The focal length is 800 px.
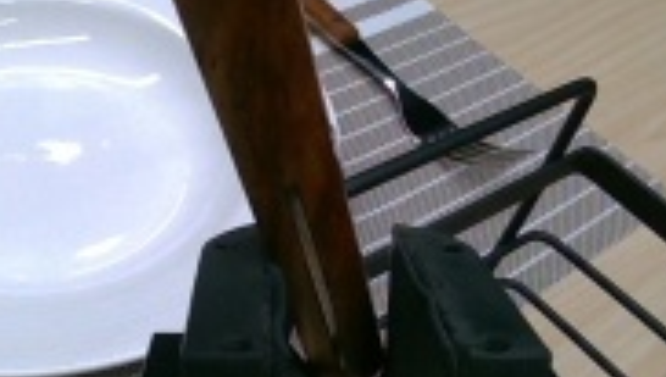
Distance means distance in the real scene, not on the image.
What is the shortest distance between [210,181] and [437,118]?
0.116m

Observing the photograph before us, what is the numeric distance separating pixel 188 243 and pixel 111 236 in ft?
0.095

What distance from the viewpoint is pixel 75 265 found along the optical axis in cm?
25.6

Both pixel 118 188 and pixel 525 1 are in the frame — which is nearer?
pixel 118 188

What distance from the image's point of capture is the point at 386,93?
1.196ft

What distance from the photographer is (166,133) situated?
0.307 metres

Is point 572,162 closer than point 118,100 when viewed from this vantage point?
Yes

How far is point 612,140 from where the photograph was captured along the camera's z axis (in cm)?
37.5

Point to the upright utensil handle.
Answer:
(243, 20)

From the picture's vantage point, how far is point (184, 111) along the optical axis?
31.2cm

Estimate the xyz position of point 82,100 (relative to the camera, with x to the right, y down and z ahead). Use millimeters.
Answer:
(-99, -35, 311)

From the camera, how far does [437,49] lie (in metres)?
0.398

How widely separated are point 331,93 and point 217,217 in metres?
0.107

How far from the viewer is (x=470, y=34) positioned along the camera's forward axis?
1.355 feet

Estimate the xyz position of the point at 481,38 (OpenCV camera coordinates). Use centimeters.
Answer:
(7.3, -7.4, 41.3)

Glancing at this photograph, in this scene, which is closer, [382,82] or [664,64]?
[382,82]

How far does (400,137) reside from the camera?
0.347 m

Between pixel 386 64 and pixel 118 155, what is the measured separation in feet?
0.469
